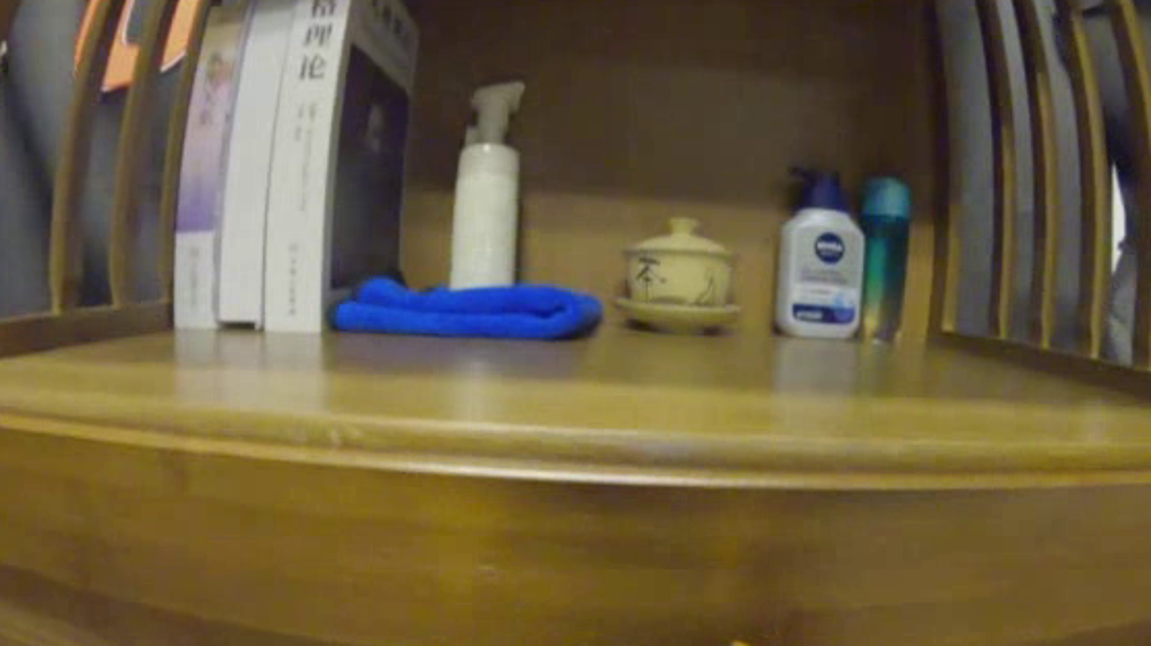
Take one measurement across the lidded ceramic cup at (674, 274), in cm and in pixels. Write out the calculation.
True size ≈ 6.9 cm
Edges: (626, 271), (733, 279)
Size in the image = √((733 − 626)² + (279 − 271)²) = 107 px
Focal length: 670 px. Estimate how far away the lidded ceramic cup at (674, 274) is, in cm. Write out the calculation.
Depth = focal length × true size ÷ size in the image = 670 × 6.9 ÷ 107 = 43.2 cm
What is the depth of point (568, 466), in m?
0.150
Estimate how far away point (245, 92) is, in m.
0.313
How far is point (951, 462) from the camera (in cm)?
14.8
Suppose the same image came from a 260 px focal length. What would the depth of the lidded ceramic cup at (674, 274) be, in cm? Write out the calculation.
Depth = focal length × true size ÷ size in the image = 260 × 6.9 ÷ 107 = 16.8 cm
